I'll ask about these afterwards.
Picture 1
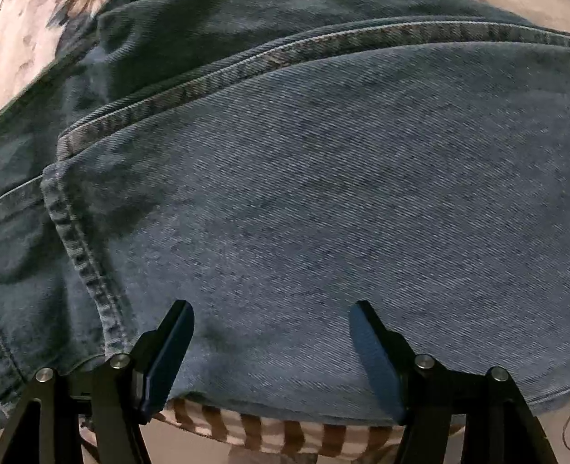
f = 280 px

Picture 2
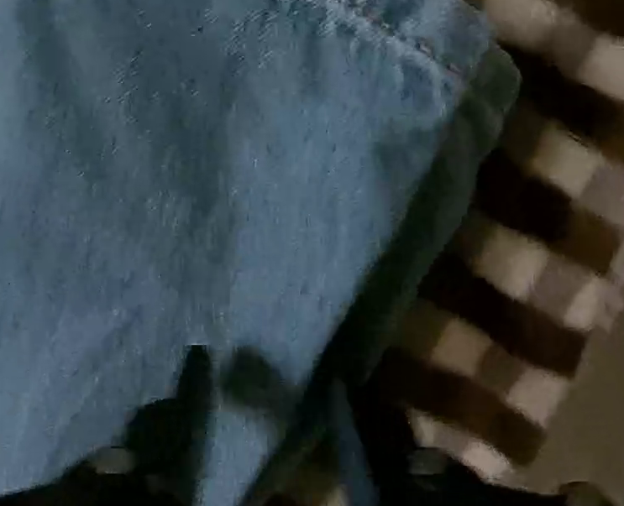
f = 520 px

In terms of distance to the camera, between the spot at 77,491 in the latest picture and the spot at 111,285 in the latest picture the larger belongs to the spot at 111,285 in the latest picture.
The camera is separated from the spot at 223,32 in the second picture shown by 11 centimetres.
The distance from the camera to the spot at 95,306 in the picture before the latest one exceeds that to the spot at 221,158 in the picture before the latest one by 5 centimetres.
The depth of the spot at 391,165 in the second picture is 11 centimetres.
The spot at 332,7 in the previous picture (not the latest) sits 12 centimetres from the camera.
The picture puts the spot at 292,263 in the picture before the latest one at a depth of 18 centimetres.
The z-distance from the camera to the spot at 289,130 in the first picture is 16 centimetres.
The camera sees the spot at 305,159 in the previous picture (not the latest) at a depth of 16 centimetres.
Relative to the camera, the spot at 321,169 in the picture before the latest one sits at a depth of 16 centimetres.
